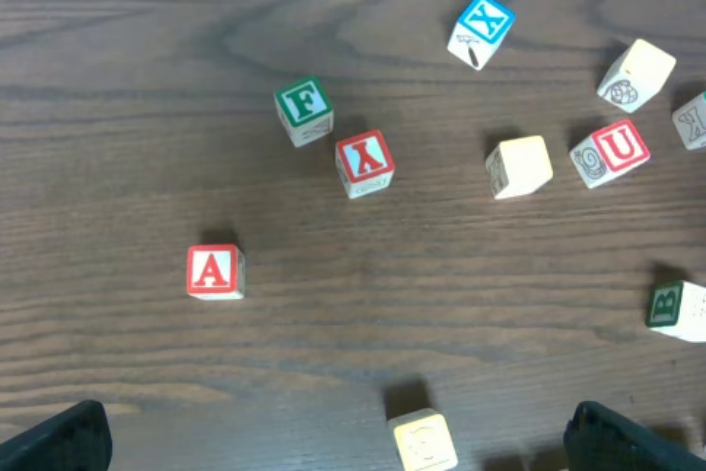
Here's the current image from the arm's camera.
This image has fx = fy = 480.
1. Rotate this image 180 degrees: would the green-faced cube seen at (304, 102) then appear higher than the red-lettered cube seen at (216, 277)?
no
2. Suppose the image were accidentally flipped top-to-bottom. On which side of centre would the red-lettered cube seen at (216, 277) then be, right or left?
left
